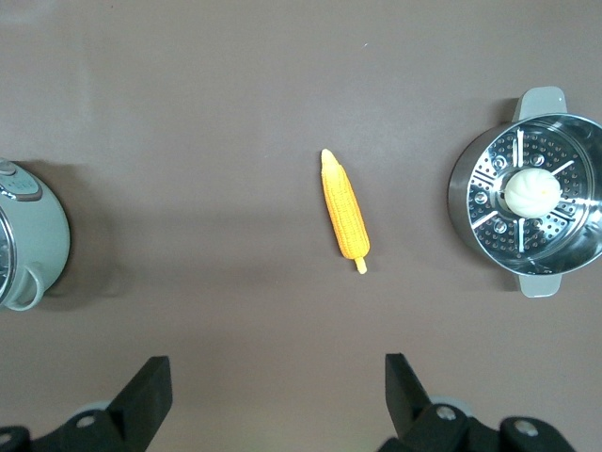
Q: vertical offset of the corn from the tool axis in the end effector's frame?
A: up by 0.040m
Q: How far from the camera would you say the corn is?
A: approx. 0.570m
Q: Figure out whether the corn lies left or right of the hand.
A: right
